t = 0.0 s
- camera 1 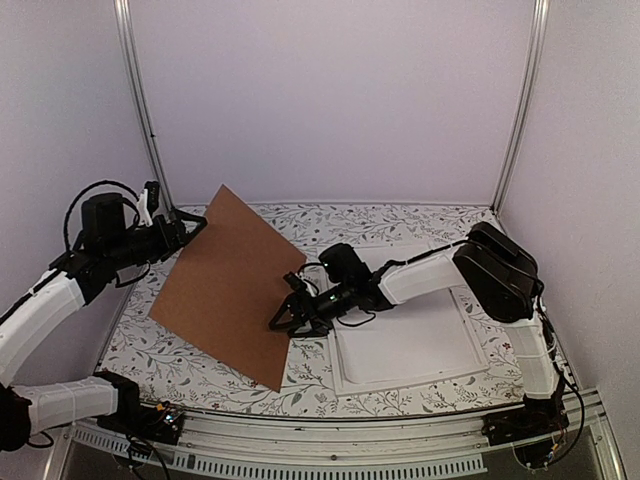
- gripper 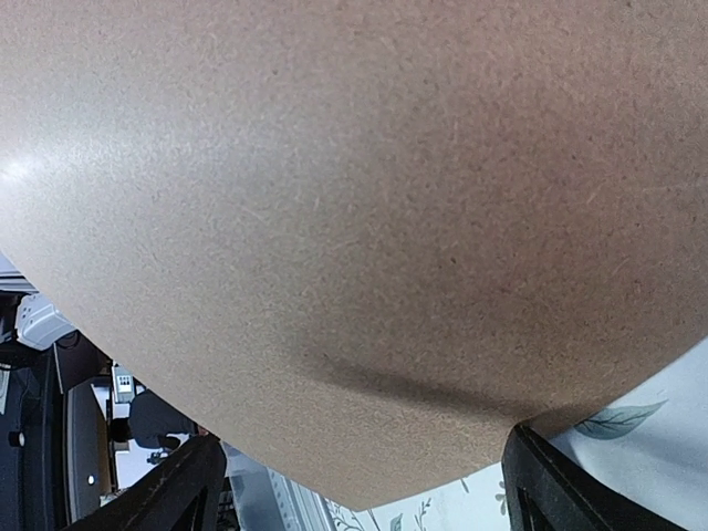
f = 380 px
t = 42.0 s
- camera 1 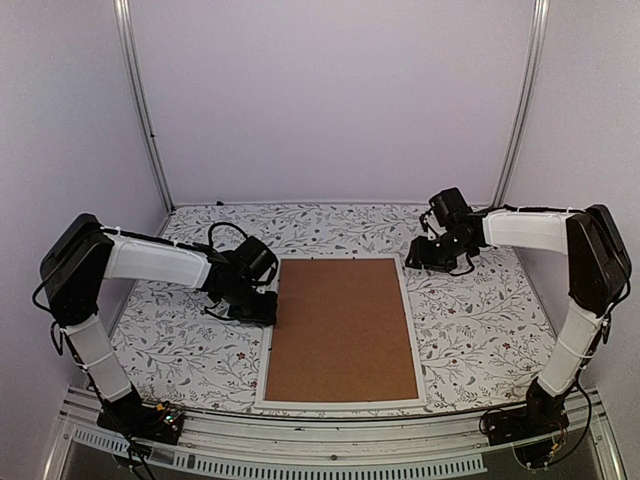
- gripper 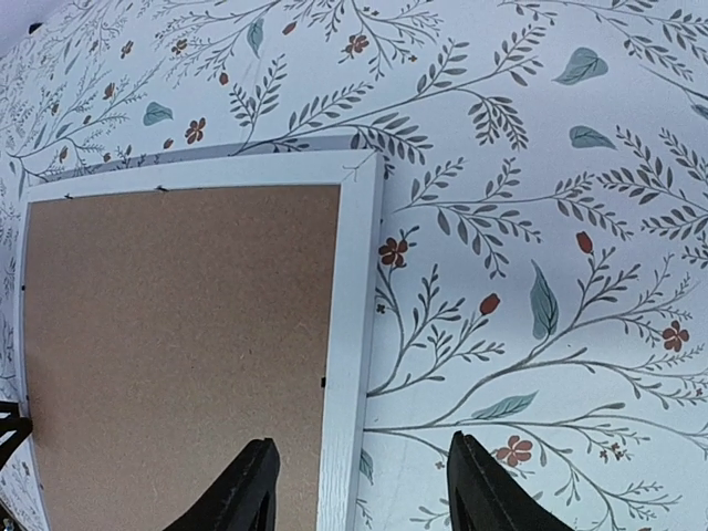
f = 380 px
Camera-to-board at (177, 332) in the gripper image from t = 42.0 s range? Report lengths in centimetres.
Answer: 18.8 centimetres.
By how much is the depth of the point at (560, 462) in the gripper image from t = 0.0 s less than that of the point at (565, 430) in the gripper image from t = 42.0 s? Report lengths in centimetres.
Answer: 6.9 centimetres.
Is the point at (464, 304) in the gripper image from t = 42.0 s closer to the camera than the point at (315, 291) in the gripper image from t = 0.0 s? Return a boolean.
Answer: False
